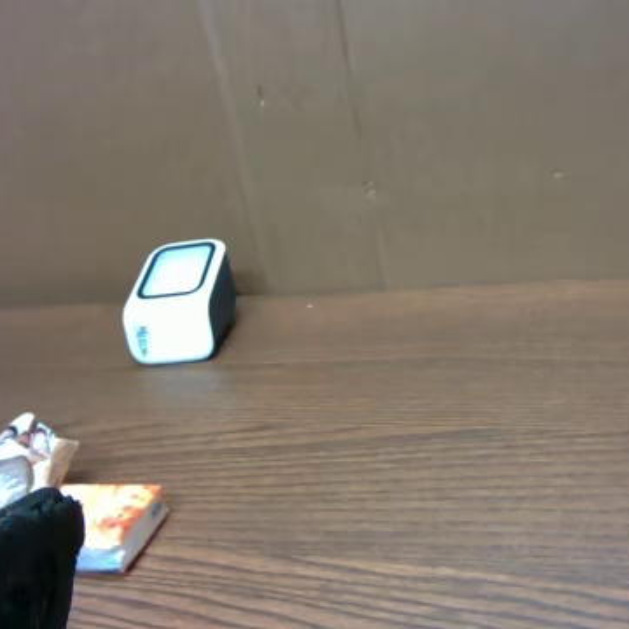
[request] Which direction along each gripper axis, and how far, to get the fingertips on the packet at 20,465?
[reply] Left: 9.7 inches, down: 7.5 inches, forward: 9.4 inches
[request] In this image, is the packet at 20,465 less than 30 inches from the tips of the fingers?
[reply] Yes
